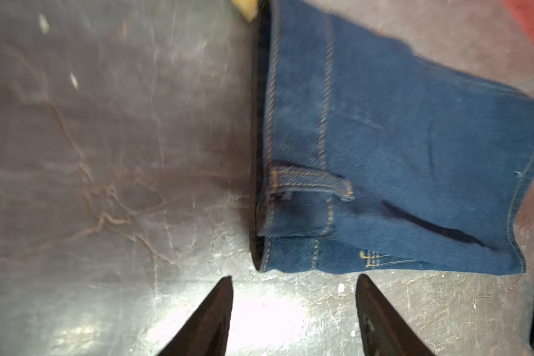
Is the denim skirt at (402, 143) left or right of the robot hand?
right
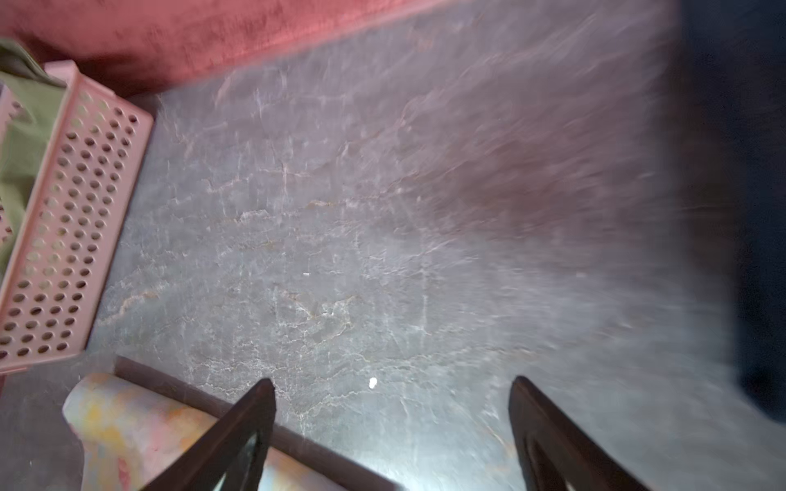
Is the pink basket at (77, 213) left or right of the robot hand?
left
